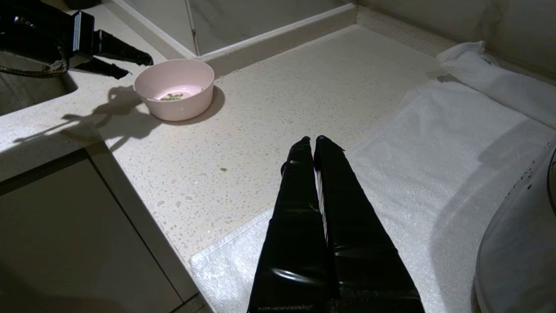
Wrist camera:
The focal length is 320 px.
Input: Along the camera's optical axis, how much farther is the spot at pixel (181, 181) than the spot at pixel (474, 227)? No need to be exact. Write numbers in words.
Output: Seven centimetres
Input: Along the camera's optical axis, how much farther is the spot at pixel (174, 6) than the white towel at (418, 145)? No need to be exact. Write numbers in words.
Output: Nine centimetres
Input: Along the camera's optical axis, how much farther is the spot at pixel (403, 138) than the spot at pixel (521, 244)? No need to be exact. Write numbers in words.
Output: Twenty-three centimetres
